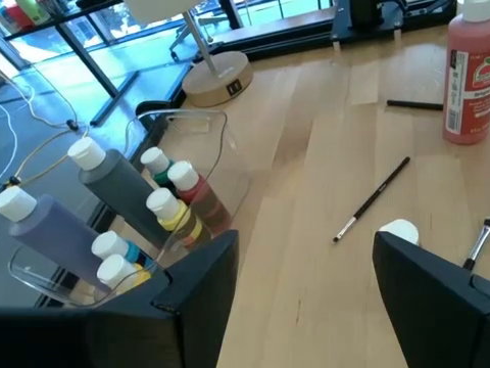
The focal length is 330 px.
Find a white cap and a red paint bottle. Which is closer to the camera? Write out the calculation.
White cap: at (16, 203), depth ≈ 30.7 cm
Red paint bottle: at (195, 192), depth ≈ 36.8 cm
Compare the depths: 30.7 < 36.8
Answer: white cap
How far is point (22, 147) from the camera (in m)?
2.75
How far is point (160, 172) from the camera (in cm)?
39.8
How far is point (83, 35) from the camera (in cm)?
348.0
